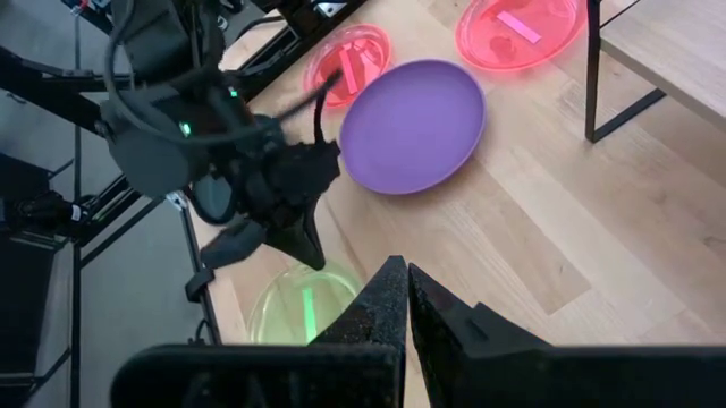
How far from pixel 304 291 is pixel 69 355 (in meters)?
2.272

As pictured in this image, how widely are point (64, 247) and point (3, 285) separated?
37.4cm

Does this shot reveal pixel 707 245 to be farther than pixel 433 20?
No

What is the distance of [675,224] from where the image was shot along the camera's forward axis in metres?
0.327

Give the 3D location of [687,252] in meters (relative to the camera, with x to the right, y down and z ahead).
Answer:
(0.280, 0.040, 0.317)

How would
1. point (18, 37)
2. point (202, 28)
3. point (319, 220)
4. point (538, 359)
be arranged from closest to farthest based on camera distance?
point (538, 359)
point (202, 28)
point (319, 220)
point (18, 37)

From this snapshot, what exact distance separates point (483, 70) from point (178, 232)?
1888 millimetres

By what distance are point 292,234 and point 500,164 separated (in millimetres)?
246

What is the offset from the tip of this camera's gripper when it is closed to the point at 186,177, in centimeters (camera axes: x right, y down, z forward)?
(-13.8, -3.9, 15.3)

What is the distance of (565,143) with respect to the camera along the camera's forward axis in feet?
1.298

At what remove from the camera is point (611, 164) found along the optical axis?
0.368m

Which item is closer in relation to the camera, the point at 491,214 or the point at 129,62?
the point at 129,62

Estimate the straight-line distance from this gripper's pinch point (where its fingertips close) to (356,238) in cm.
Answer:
36.1

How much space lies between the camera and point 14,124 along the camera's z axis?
12.059 feet

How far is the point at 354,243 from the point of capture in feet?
1.537

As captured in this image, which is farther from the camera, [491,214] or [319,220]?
[319,220]

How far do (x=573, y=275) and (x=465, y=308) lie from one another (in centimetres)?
33.2

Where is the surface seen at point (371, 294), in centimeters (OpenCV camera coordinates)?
(0.1, 1.9, 8.0)

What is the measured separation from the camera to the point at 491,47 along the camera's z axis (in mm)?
479

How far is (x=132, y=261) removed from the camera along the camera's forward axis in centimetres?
203.9

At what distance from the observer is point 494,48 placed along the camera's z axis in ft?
1.562

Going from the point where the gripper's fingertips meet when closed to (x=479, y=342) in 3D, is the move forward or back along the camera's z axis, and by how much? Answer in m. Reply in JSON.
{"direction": "back", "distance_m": 0.050}

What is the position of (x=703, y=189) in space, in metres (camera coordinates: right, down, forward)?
(0.304, -0.015, 0.327)

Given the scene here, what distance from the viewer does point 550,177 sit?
390mm

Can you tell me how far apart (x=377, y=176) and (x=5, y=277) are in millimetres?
2724

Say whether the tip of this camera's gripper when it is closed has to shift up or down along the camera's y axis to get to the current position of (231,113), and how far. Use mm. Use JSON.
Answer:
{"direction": "up", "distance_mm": 97}

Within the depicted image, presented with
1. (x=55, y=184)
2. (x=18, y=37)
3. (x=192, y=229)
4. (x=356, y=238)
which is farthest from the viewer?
(x=18, y=37)
